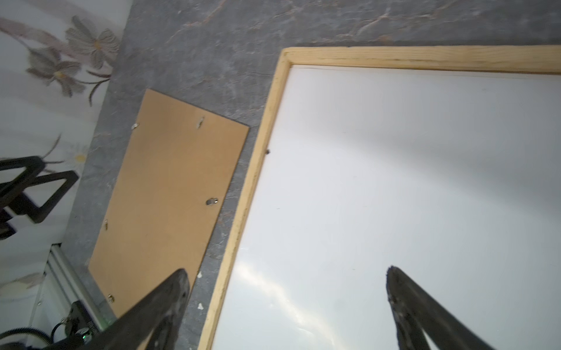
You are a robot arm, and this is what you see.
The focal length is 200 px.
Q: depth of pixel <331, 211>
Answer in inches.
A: 8.9 inches
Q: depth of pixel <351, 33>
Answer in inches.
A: 9.5 inches
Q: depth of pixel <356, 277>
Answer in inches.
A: 8.1 inches
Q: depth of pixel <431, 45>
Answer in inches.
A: 7.9 inches
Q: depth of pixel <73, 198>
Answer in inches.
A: 21.0 inches
